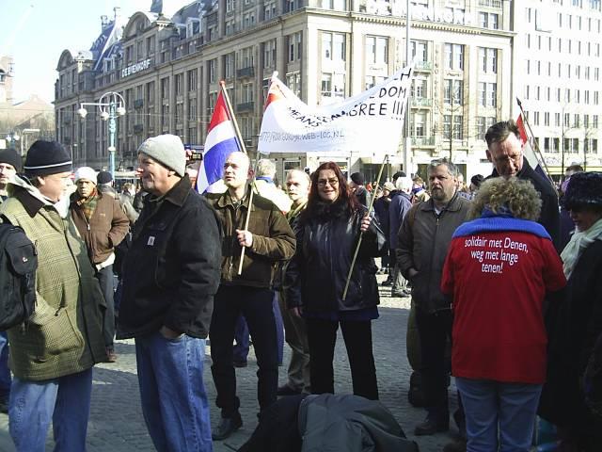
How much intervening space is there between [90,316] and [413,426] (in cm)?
282

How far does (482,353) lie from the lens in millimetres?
4223

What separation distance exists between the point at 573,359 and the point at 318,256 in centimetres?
224

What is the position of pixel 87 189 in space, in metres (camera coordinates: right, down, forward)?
(-2.21, -0.38, 7.98)

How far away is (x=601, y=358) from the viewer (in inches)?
137

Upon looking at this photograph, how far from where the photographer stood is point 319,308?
5.73m

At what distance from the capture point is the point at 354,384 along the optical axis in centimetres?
584

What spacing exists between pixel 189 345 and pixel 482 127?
66.3m

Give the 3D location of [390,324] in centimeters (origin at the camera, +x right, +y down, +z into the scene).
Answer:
(122, 133, 1045)

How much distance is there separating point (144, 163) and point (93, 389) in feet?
11.0

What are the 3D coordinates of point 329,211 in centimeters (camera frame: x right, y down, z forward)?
(22, -11, 586)

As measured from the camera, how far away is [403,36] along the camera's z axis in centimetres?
6281

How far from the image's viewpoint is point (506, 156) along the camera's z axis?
17.4 feet

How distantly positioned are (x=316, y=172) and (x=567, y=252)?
215 centimetres

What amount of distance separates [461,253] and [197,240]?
1.49 metres

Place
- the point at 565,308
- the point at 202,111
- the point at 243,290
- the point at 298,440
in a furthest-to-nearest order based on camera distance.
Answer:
1. the point at 202,111
2. the point at 243,290
3. the point at 565,308
4. the point at 298,440

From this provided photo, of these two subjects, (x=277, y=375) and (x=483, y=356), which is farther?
(x=277, y=375)

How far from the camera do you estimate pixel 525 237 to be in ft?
13.8

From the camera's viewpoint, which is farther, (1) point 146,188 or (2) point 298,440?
(1) point 146,188

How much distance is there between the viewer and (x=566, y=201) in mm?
4184

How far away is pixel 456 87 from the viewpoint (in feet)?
218

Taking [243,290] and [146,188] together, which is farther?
[243,290]

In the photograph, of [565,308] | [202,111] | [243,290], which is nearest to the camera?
[565,308]
